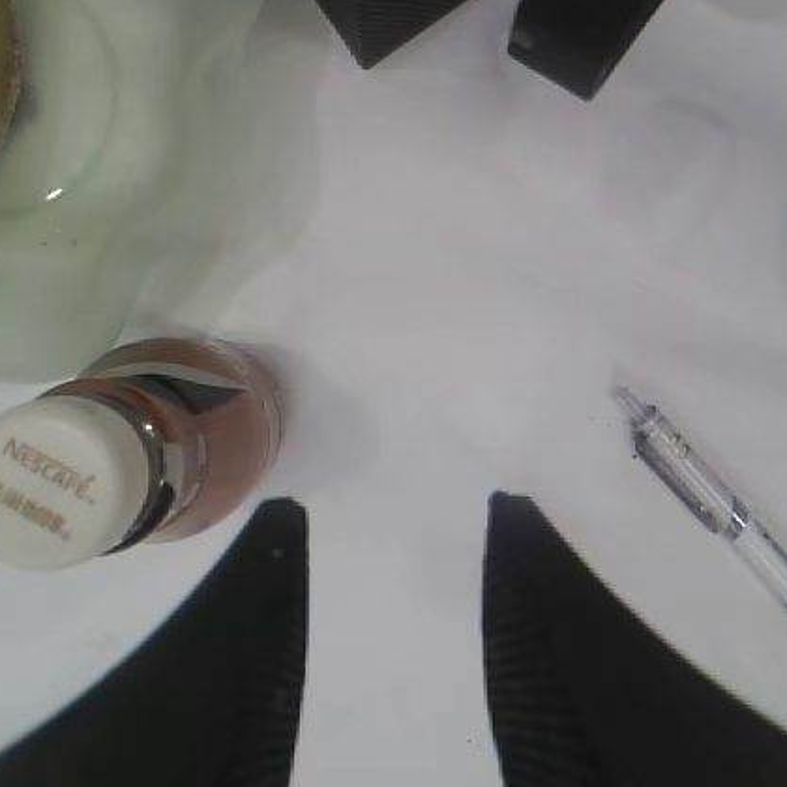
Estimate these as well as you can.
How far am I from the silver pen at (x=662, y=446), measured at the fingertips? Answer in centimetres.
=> approx. 22.7 cm
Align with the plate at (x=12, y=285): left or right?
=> left
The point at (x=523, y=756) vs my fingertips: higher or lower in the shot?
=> lower
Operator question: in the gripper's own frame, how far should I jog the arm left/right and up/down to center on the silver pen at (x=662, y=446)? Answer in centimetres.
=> right: 9.7 cm, down: 8.5 cm
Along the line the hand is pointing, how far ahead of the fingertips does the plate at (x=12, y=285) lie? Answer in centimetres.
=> approx. 20.5 cm
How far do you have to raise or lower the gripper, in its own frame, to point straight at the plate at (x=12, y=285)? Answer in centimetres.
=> down: 3.2 cm
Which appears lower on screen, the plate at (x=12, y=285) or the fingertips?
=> the fingertips
